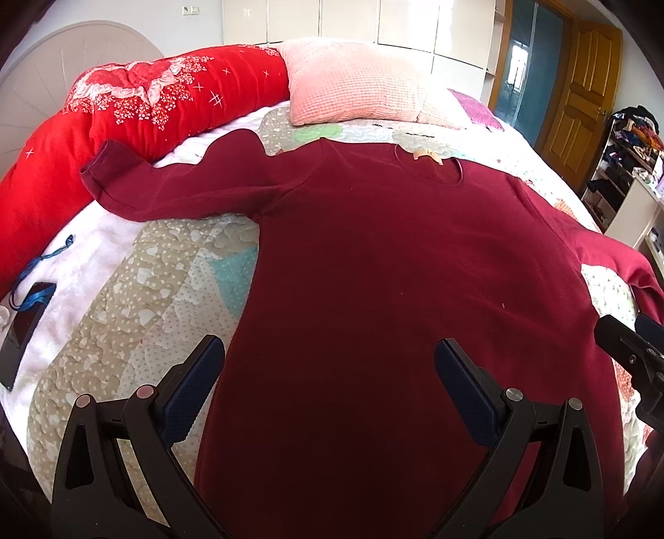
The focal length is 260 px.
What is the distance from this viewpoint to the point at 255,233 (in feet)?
0.75

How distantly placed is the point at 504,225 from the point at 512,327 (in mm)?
141

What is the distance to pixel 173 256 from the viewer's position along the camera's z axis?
0.20 m

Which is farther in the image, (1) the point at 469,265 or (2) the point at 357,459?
(1) the point at 469,265

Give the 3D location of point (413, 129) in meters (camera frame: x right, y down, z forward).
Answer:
(0.166, -0.280, 0.425)

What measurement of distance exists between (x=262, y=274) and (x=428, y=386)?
0.14 meters

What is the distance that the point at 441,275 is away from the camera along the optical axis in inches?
7.35

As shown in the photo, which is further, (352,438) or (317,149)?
(317,149)

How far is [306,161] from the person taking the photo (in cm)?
29.4

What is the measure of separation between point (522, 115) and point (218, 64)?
323.5 centimetres

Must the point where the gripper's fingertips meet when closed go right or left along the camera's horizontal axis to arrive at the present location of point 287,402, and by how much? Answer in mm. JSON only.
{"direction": "left", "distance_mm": 22}

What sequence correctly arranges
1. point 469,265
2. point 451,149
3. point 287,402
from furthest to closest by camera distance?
1. point 451,149
2. point 469,265
3. point 287,402

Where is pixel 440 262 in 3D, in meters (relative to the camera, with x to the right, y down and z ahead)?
(0.092, -0.008, 0.195)

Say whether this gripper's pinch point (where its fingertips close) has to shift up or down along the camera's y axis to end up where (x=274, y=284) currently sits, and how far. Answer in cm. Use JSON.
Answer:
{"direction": "up", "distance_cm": 2.6}

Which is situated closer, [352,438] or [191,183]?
[352,438]

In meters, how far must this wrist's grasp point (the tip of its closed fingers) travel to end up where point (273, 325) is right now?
0.04

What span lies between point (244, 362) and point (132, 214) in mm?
259

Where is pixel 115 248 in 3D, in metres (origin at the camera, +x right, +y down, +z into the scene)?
(-0.243, -0.027, 0.217)

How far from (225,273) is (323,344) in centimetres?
10.2

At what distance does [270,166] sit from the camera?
28.5cm

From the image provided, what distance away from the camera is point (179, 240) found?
21.5 cm

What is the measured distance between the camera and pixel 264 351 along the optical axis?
0.15 metres

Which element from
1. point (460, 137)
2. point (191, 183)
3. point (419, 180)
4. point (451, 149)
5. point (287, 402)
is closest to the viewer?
point (287, 402)

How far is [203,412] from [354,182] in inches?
9.97

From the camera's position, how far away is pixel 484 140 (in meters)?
0.45

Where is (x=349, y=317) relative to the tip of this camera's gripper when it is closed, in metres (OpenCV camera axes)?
(0.014, -0.006, 0.032)

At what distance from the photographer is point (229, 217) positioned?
24.2cm
